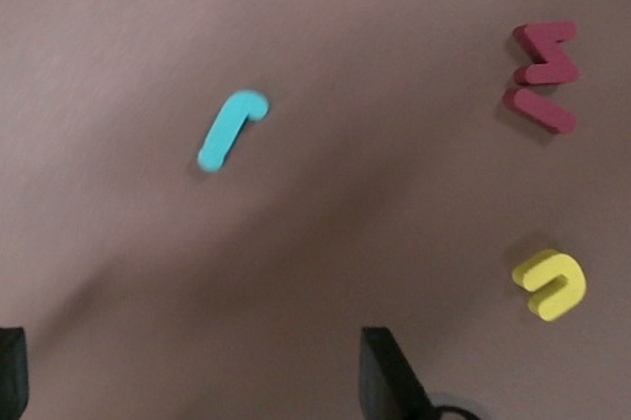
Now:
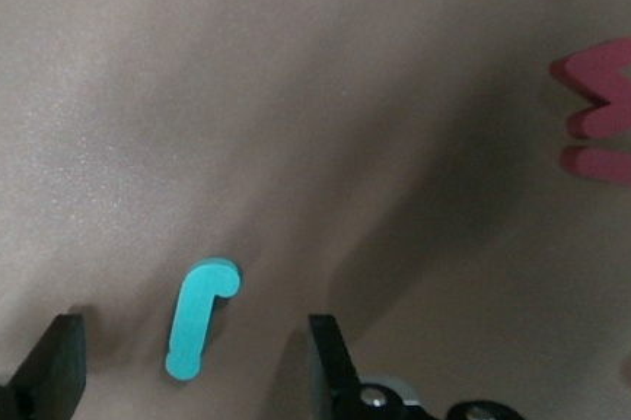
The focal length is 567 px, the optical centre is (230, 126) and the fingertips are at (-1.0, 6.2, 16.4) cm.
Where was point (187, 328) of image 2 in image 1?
[220, 134]
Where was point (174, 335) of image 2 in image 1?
[209, 137]
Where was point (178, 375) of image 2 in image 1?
[207, 164]
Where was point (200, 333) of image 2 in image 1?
[229, 139]
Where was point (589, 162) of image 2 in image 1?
[523, 99]
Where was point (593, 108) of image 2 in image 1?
[535, 64]
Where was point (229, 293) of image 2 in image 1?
[258, 116]
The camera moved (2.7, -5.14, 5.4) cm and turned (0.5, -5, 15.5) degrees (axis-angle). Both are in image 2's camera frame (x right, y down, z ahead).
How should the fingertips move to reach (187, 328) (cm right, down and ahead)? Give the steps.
Match in image 1: (220, 134)
Lens distortion: small
Corrected for the turn = (220, 134) rotated by (-0.5, 5, -15.5) degrees = (272, 135)
Shift in y = 135 − 328 = -193 px
Pixels from centre = 135 − 126 = 9 px
Depth = (focal length × move down − pixels from centre × move ahead) / shift = (567 × (-5.14) − 9 × 5.4) / (-193) = (-2914.38 − 48.6) / (-193) = -2962.98 / (-193) = 15.4 cm
Right of the camera = (x − centre x) × depth / focal length = (187 − 230) × 15.4 / 567 = -1.2 cm
Down from the camera = (y − centre y) × depth / focal length = (328 − 126) × 15.4 / 567 = 5.5 cm
Offset = (right, down, depth) − fingertips = (-1.2, 5.5, 15.4) − (-1.0, 6.2, 16.4) = (-0.2, -0.7, -1.0) cm
Between the fingers? yes
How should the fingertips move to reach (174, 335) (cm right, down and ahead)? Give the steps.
Match in image 1: (209, 137)
Lens distortion: small
Corrected for the turn = (209, 137) rotated by (-0.5, 5, -15.5) degrees = (262, 140)
Shift in y = 140 − 335 = -195 px
Pixels from centre = 140 − 126 = 14 px
Depth = (focal length × move down − pixels from centre × move ahead) / shift = (567 × (-5.14) − 14 × 5.4) / (-195) = (-2914.38 − 75.6) / (-195) = -2989.98 / (-195) = 15.3 cm
Right of the camera = (x − centre x) × depth / focal length = (174 − 230) × 15.3 / 567 = -1.5 cm
Down from the camera = (y − centre y) × depth / focal length = (335 − 126) × 15.3 / 567 = 5.6 cm
Offset = (right, down, depth) − fingertips = (-1.5, 5.6, 15.3) − (-1.0, 6.2, 16.4) = (-0.5, -0.6, -1.1) cm
Between the fingers? yes
